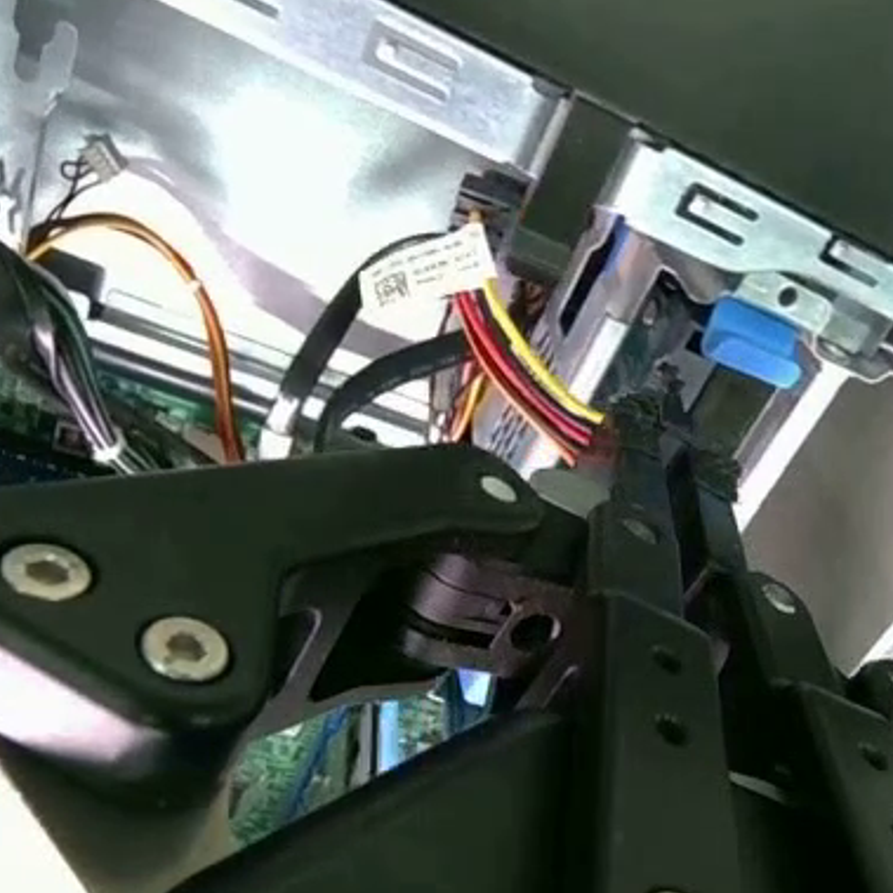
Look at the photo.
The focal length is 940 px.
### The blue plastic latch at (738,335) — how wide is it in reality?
1.1 cm

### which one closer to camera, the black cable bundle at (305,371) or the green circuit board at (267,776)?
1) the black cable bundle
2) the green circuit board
1

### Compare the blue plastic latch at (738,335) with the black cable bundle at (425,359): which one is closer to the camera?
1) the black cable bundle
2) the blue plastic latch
2

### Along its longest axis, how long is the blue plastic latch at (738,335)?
1.7 cm

